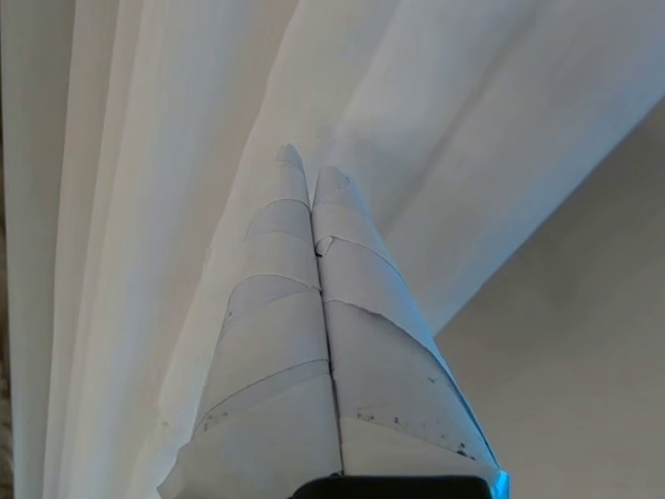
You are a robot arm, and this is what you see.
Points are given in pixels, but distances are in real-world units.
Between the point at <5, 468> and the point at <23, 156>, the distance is 60.8 centimetres.
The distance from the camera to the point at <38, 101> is 30.2 centimetres.
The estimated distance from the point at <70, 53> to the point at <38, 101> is 3.9 centimetres.
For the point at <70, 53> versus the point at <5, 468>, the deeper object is the point at <5, 468>.
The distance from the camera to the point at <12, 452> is 67.2 centimetres.
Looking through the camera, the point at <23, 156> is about 32.8 centimetres away.
